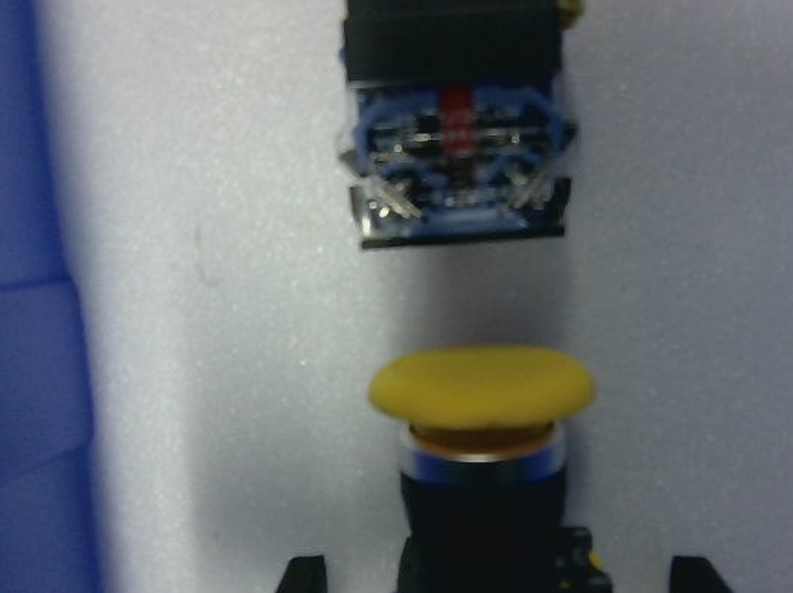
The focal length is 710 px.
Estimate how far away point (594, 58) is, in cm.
13.4
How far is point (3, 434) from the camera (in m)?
0.12
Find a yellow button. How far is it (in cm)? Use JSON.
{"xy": [480, 386], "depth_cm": 11.6}
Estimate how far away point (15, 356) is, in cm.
12.2
